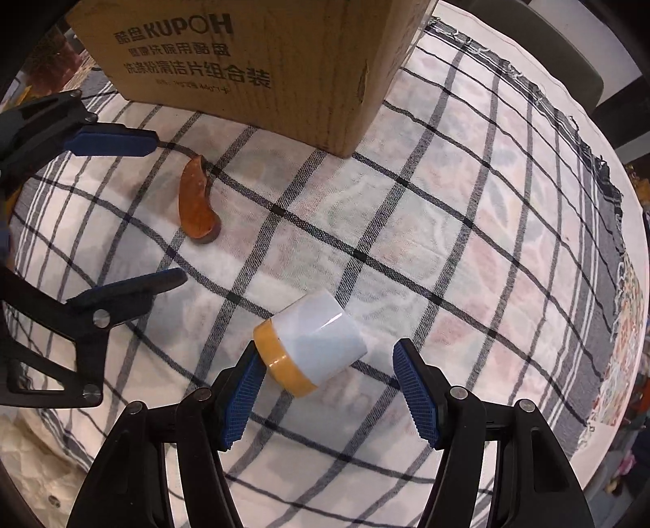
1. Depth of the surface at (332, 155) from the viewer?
~14.4cm
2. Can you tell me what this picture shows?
Black gripper jaws with blue pads reach toward a white and yellow cylinder on a table covered with a checked cloth, with a curved orange-brown object and a cardboard box nearby.
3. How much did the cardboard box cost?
I can't tell its price from the photo.
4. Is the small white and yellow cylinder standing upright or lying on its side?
It is lying on its side.
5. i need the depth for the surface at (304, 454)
~13.0cm
